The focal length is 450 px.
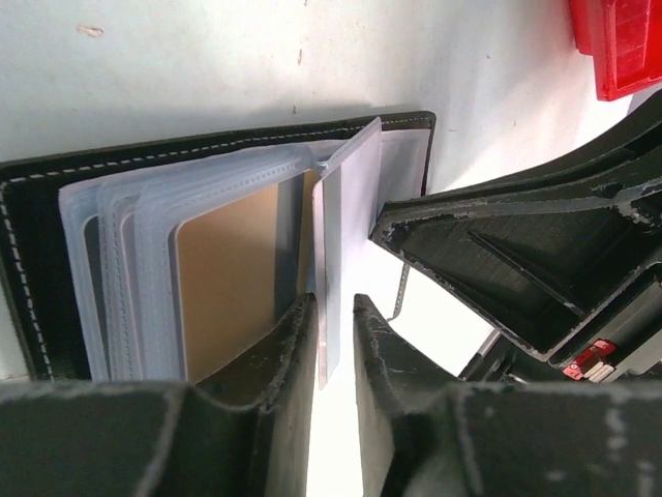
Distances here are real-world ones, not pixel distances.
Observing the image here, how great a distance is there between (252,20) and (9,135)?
6.2 centimetres

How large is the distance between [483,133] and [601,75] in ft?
0.31

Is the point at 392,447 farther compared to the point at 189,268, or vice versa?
the point at 189,268

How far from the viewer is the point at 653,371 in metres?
0.38

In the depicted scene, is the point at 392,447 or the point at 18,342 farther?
the point at 18,342

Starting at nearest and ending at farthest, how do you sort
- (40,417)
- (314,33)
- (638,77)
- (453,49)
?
(40,417) < (314,33) < (453,49) < (638,77)

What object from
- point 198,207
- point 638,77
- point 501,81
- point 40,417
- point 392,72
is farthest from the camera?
point 638,77

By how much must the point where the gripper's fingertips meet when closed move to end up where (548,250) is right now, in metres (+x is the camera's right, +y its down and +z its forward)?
(0.079, -0.018, 0.012)

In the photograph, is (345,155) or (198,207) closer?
(198,207)

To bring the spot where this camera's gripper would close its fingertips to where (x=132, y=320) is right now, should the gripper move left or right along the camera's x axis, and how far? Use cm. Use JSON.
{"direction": "left", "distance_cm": 4.4}

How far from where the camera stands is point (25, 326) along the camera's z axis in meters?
0.09

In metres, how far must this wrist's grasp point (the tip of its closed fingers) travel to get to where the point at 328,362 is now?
0.04

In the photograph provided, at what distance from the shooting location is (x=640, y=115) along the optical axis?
0.537ft

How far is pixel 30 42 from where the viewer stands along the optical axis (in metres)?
0.08

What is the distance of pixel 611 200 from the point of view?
0.461 feet

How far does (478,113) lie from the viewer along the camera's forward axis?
224mm

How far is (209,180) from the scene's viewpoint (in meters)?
0.10

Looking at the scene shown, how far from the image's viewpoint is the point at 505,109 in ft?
0.81

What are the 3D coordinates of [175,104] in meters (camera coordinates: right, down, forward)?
(-0.037, -0.034, 0.106)

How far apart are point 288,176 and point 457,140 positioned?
0.13 meters

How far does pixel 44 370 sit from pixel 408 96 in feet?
0.49

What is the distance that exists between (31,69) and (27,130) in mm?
11

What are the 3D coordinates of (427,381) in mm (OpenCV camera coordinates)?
(17, 23, 77)

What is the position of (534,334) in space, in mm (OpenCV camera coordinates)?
(78, 33, 168)

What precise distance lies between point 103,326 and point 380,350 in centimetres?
6.1

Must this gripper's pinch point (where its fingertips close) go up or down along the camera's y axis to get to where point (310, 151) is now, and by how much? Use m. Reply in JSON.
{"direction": "up", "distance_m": 0.047}

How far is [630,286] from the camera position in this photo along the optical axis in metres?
0.15
